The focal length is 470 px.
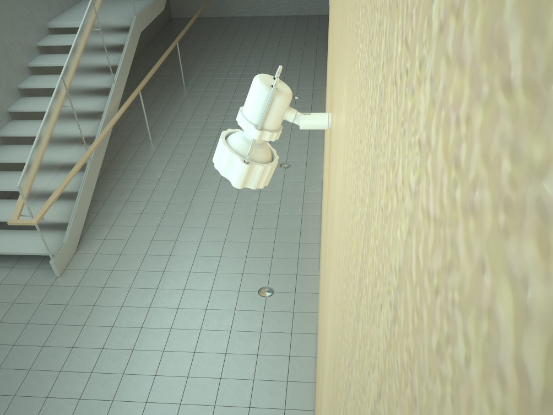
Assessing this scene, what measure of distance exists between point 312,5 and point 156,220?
11.2m

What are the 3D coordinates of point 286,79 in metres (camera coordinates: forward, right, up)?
(11.35, 0.22, 2.62)

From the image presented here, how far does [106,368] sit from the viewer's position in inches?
173

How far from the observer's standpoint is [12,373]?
437cm

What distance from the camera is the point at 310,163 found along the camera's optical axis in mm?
7964

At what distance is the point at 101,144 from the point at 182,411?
4462 millimetres

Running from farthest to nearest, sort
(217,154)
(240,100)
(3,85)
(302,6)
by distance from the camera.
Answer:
(302,6)
(240,100)
(3,85)
(217,154)

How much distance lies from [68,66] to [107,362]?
3.81 metres

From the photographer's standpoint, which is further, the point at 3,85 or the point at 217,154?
the point at 3,85

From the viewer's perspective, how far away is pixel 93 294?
17.7 feet

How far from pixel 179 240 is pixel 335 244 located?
6.08 metres

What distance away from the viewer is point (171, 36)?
14.6m

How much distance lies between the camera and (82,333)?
4.84 metres

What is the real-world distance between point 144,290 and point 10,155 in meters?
3.17

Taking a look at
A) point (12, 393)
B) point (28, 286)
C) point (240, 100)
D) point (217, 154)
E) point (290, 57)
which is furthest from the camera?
point (290, 57)

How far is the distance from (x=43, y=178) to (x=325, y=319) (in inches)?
225

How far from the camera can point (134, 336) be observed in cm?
477

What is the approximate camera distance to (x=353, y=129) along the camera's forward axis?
208mm

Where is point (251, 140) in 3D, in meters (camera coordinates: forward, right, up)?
(0.92, -0.04, 0.11)

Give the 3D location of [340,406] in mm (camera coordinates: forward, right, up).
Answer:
(188, 28, -84)

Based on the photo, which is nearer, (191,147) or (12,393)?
(12,393)

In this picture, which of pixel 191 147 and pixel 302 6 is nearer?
pixel 191 147

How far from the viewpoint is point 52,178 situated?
19.0 feet
